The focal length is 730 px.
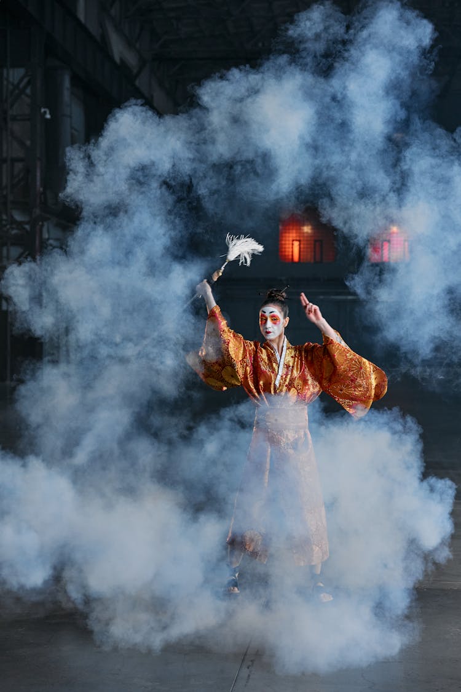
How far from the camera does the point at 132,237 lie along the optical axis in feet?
36.8

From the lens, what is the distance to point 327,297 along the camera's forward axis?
23.3 meters

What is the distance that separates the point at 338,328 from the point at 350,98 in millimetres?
11272

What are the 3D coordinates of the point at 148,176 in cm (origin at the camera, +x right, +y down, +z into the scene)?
(-121, -250, 1075)

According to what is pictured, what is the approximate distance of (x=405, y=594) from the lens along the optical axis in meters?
3.62

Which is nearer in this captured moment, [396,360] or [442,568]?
[442,568]

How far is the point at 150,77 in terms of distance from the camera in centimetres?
1995

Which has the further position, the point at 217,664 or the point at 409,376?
the point at 409,376

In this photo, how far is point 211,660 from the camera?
2.88 m

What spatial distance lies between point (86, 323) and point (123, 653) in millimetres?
9445

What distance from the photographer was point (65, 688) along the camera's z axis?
265 cm

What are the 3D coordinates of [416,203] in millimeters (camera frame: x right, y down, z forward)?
(3764, -2886, 14719)

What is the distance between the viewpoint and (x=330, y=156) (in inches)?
724

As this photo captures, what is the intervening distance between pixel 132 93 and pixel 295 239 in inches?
359

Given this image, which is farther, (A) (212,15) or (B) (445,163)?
(A) (212,15)

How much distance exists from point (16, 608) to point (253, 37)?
55.6ft

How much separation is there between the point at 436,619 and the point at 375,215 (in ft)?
47.4

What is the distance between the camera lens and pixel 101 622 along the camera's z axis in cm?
327

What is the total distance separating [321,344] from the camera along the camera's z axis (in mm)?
3529

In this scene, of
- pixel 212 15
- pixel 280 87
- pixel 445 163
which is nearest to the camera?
pixel 280 87

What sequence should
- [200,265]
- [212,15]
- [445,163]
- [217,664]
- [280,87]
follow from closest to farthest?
[217,664], [280,87], [445,163], [212,15], [200,265]

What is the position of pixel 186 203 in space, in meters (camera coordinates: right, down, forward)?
(-1.12, -3.62, 18.53)

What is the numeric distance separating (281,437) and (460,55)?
56.2ft
